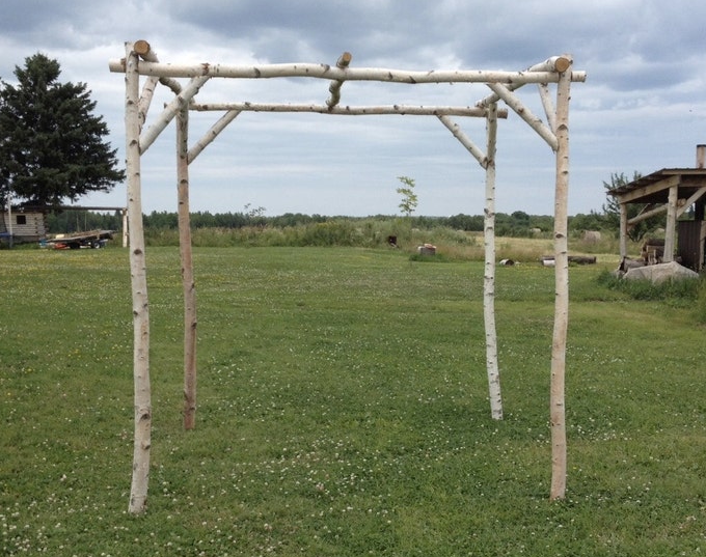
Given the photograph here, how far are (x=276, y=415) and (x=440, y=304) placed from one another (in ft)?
33.2

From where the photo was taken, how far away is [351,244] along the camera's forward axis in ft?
147

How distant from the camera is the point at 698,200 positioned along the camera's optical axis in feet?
70.1

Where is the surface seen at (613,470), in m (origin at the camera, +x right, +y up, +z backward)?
(2.44, -1.80, -6.31)

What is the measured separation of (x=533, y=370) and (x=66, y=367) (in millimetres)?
6977

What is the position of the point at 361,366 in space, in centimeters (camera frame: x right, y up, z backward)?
(14, -138, -1044)

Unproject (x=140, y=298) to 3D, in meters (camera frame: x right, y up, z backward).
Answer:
(-1.69, -0.16, -5.29)

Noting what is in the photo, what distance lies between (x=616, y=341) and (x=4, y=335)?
11107 mm

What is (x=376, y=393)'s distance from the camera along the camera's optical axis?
892cm

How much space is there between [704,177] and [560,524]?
16.2 metres

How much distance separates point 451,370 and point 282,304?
734 cm

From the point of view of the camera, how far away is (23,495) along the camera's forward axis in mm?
5584

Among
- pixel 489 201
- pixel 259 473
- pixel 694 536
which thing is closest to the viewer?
pixel 694 536

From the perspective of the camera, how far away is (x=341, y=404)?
27.6 feet

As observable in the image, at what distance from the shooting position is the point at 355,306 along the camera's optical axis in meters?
16.9

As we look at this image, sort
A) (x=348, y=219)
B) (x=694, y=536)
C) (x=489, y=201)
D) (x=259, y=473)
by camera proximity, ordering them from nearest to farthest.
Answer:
(x=694, y=536)
(x=259, y=473)
(x=489, y=201)
(x=348, y=219)

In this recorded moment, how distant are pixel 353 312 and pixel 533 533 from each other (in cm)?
1082

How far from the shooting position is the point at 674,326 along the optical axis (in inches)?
572

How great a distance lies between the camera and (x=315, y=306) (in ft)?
54.8

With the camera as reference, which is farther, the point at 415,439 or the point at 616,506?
the point at 415,439

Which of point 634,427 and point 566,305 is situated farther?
point 634,427

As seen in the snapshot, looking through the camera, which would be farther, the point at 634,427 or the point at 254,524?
the point at 634,427

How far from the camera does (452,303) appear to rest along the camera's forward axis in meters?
17.6
